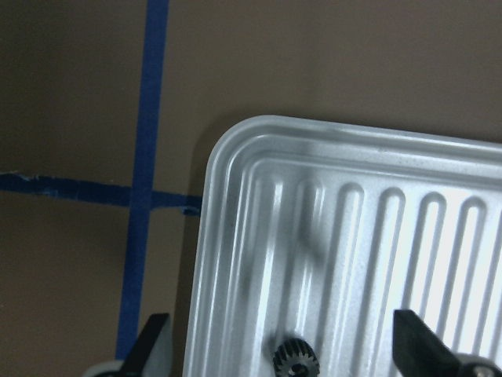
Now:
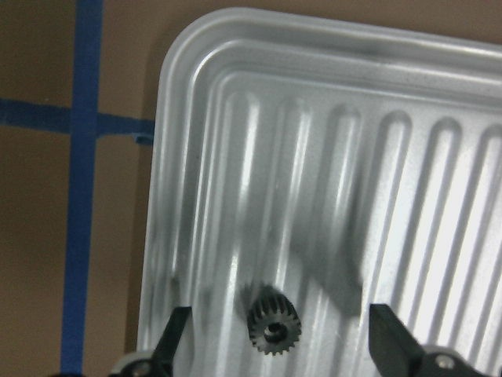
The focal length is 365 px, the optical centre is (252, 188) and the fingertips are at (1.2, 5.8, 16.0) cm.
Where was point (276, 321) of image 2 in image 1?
[298, 362]
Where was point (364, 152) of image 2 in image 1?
[367, 220]
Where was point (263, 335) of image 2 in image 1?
[287, 375]
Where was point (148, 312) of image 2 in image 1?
[191, 355]
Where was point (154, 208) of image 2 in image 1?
[198, 267]
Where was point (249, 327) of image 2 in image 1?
[275, 368]
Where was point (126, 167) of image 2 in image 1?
[174, 233]
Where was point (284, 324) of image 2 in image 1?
[305, 365]
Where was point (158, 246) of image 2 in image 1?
[201, 299]
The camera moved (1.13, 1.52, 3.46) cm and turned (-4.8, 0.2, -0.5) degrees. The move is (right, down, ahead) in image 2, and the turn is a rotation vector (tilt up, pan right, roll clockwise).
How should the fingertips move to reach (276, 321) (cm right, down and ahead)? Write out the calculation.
Same point in image 1: (298, 362)
Lens distortion: small
Without the rotation = (298, 362) rotated by (4.8, -0.2, 0.5) degrees = (294, 326)
Parallax in x = 294 - 276 = 18 px
Pixels from centre = 294 - 252 = 42 px
Depth = (focal length × move right - pixels from centre × move ahead) / parallax = (365 × 1.13 - 42 × 3.46) / 18 = (412.45 - 145.32) / 18 = 267.13 / 18 = 14.8 cm
Right of the camera = (x - centre x) × depth / focal length = (276 - 252) × 14.8 / 365 = 1.0 cm
Down from the camera = (y - centre y) × depth / focal length = (321 - 188) × 14.8 / 365 = 5.4 cm
From the fingertips = (right, down, depth) - fingertips = (1.0, 5.4, 14.8) - (1.2, 5.8, 16.0) = (-0.2, -0.4, -1.2) cm
Would the fingertips close on that exact spot? yes
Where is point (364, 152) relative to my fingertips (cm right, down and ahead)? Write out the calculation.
Same point in image 1: (367, 220)
Lens distortion: small
Without the rotation = (367, 220) rotated by (4.8, -0.2, 0.5) degrees = (365, 190)
Parallax in y = 190 - 152 = 38 px
Pixels from centre = 190 - 188 = 2 px
Depth = (focal length × move down - pixels from centre × move ahead) / parallax = (365 × 1.52 - 2 × 3.46) / 38 = (554.8 - 6.92) / 38 = 547.88 / 38 = 14.4 cm
Right of the camera = (x - centre x) × depth / focal length = (364 - 252) × 14.4 / 365 = 4.4 cm
Down from the camera = (y - centre y) × depth / focal length = (152 - 188) × 14.4 / 365 = -1.4 cm
From the fingertips = (right, down, depth) - fingertips = (4.4, -1.4, 14.4) - (1.2, 5.8, 16.0) = (3.2, -7.2, -1.6) cm
Would the fingertips close on that exact spot? no
